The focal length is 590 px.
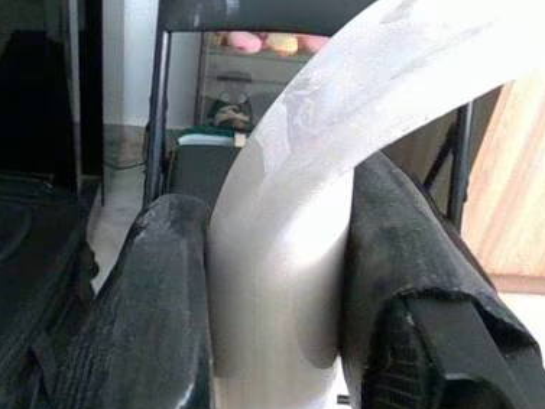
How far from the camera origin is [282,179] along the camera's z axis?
0.216 feet

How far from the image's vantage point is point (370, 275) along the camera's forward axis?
0.229ft

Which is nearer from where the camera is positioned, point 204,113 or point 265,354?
point 265,354

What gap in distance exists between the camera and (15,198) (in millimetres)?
950

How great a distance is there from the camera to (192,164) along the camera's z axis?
2.600 feet

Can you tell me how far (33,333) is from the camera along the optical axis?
2.399 ft

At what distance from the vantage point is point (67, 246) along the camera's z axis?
86.2cm

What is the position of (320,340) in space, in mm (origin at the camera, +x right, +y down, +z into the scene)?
(6, 19, 79)

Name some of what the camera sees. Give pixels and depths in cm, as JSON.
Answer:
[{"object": "handle", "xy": [305, 203], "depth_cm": 6.5}]

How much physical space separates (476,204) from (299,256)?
43.14 inches

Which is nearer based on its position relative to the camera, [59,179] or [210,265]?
[210,265]

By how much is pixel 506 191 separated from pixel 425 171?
172 millimetres

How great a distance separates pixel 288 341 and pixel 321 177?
2.5 centimetres

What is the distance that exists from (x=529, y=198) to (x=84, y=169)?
2.831ft

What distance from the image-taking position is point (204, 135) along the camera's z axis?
3.770 feet

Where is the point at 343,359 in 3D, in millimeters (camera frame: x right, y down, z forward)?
(10, 21, 81)

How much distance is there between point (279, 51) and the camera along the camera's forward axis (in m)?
1.176

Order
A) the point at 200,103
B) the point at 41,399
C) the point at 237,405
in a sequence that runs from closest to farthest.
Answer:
the point at 237,405 < the point at 41,399 < the point at 200,103
